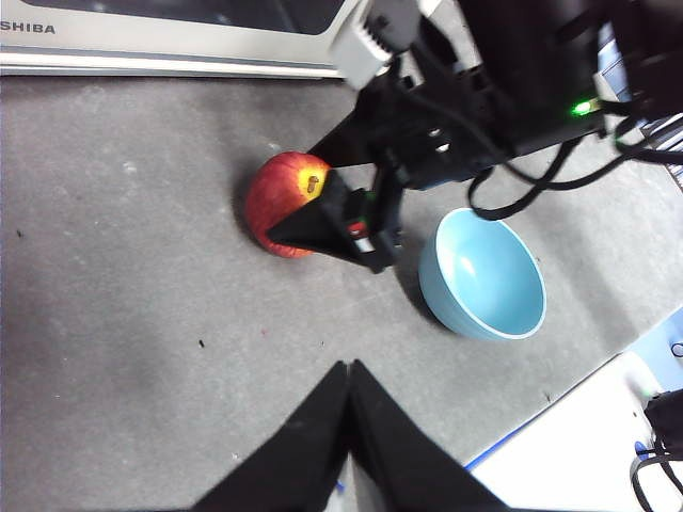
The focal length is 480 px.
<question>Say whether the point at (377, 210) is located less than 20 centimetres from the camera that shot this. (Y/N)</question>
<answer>N.</answer>
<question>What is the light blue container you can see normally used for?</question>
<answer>It's a bowl, normally used for holding or serving food.</answer>
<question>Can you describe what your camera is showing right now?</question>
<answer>I'm looking down at a dark grey work surface where a black robot gripper is around a red and yellow fruit. A light blue bowl sits to the right of it, and part of a pale Toshiba appliance is visible along the top. Dark gripper fingers also show at the bottom edge of my view.</answer>
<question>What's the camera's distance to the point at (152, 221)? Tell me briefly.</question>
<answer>The depth is 33.7 centimetres.</answer>
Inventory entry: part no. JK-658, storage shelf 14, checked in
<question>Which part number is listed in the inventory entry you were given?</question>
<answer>JK-658</answer>
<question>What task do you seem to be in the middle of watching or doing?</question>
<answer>A robot arm seems to be picking up a piece of fruit, perhaps to put it in the bowl.</answer>
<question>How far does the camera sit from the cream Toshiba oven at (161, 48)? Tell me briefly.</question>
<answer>Roughly 35.5 centimetres from the viewpoint.</answer>
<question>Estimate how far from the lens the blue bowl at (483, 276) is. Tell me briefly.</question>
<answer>Close to 46.8 centimetres.</answer>
